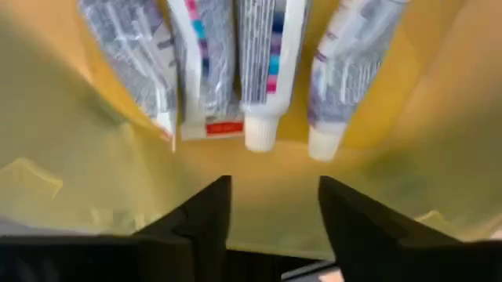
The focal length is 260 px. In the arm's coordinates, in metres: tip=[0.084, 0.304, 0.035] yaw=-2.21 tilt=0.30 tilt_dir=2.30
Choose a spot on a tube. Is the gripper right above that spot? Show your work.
Tube: at (354, 44)
Spot straight below the gripper: (274, 124)
Gap right in the picture ≈ 0.027 m
Gap up in the picture ≈ 0.052 m
Picture right, in the arm's axes = (cos(yaw), sin(yaw)) = (cos(-2.21), sin(-2.21)) = (-0.597, -0.803)
Picture up, in the arm's axes = (-sin(yaw), cos(yaw)) = (0.803, -0.597)
Move = gap right * picture right + gap up * picture up = 0.027 * (-0.597, -0.803) + 0.052 * (0.803, -0.597) = (0.026, -0.053) m
Target = tip + move = (0.084, 0.304) + (0.026, -0.053) = (0.110, 0.251) m
Length of the move = sqrt(0.026^2 + (-0.053)^2) = 0.059 m
Lined up (within 0.02 m)? 0.059 >= 0.02, so no
